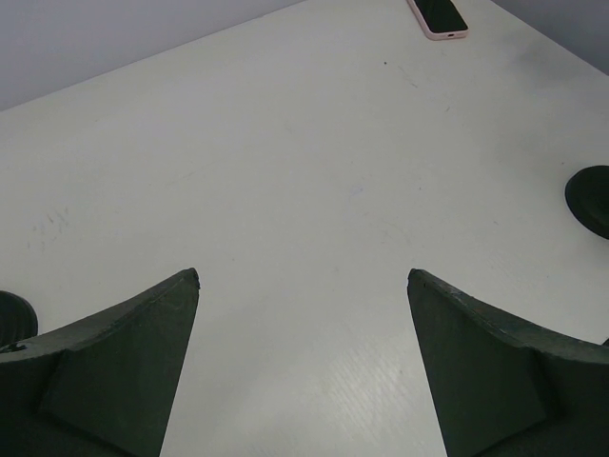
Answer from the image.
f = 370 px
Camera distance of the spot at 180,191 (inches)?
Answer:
19 inches.
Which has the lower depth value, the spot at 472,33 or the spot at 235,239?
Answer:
The closer one is the spot at 235,239.
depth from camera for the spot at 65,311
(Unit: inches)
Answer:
Roughly 16 inches from the viewpoint.
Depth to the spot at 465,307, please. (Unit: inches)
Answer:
Estimated at 4 inches.
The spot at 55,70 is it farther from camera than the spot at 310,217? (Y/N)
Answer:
Y
